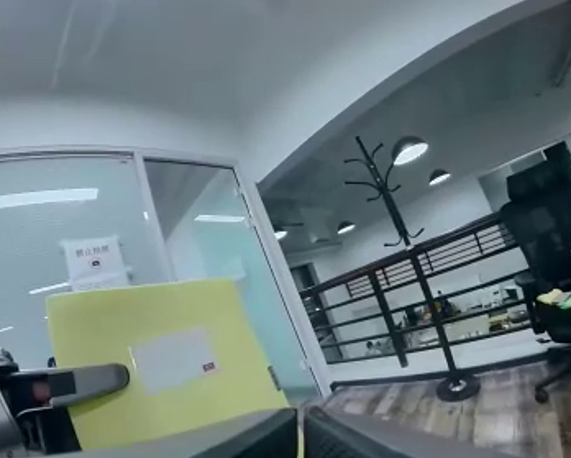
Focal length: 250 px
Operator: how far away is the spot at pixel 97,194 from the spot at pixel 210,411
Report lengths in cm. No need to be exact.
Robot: I'd say 167 centimeters.
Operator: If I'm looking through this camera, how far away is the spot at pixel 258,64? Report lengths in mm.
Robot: Roughly 2429 millimeters.
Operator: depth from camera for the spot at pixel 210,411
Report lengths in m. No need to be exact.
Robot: I'd say 0.22 meters.
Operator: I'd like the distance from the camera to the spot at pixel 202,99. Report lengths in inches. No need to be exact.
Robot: I'd say 97 inches.
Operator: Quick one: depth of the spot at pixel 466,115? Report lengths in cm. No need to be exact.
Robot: I'd say 420 centimeters.
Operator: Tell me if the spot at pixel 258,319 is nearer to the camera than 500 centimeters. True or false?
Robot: true
